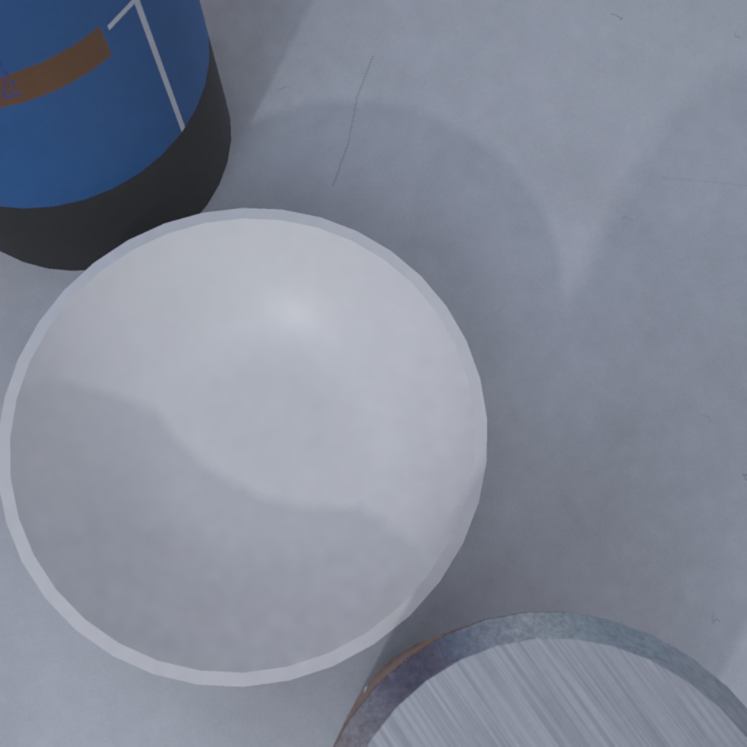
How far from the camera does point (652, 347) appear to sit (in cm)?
26.6

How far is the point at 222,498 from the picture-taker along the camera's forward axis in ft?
0.818

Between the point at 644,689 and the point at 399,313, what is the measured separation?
0.429ft

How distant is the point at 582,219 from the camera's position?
0.278 m

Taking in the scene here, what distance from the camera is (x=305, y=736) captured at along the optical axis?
236 mm

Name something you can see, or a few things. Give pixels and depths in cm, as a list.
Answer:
- bowl (242, 447): 25.3 cm

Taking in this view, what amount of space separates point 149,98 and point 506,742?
163 millimetres

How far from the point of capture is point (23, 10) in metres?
0.173

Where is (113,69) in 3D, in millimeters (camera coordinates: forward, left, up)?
(201, 56, 66)

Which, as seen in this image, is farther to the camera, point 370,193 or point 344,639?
point 370,193

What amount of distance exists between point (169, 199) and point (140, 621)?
0.114m

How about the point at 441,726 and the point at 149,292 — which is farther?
the point at 149,292

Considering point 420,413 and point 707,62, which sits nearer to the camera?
point 420,413

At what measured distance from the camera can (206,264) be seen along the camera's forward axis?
251mm

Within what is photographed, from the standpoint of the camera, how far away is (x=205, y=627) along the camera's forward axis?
0.747 feet

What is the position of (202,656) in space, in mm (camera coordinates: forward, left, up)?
(217, 40, -66)

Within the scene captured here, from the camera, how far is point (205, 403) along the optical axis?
25.7 centimetres
